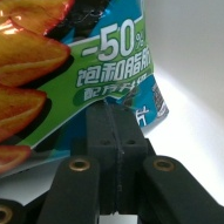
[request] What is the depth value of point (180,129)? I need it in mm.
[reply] approximately 146 mm
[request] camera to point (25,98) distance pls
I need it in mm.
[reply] approximately 86 mm
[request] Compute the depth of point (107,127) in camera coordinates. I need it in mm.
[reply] approximately 87 mm
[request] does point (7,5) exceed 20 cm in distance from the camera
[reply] nope
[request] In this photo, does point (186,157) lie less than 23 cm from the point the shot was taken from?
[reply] yep
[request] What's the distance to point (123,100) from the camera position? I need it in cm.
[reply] approximately 10.3 cm
